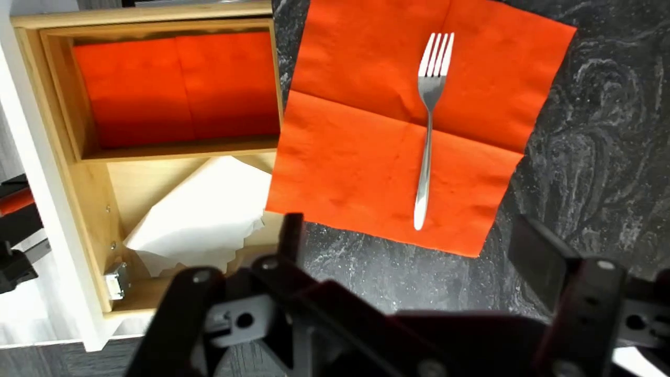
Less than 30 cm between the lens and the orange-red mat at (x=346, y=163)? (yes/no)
No
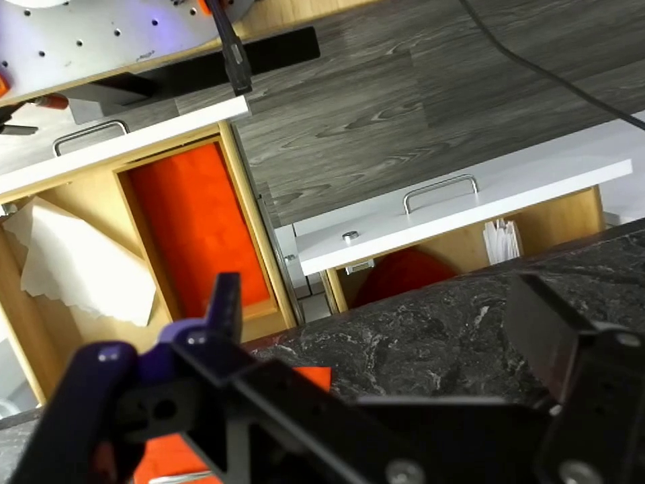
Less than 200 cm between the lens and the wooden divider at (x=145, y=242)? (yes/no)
Yes
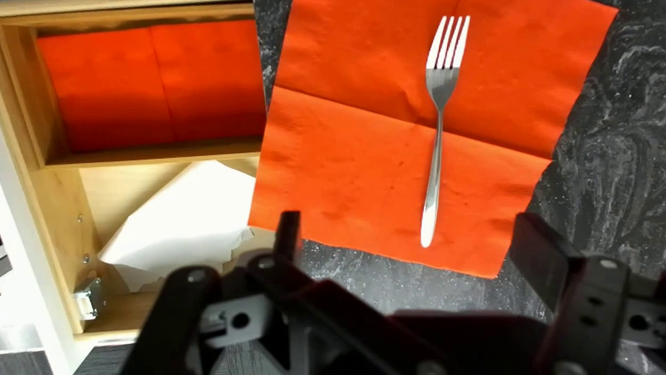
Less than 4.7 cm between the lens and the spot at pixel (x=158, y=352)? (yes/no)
No
